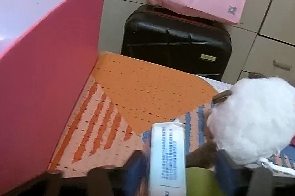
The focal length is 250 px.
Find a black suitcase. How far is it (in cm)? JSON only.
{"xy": [175, 42], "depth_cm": 75.7}
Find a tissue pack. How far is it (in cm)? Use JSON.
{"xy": [170, 175], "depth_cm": 12.9}
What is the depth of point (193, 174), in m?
0.156
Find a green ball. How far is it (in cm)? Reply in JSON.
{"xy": [205, 189], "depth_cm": 15.0}
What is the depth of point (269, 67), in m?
1.079
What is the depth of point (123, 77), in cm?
26.9
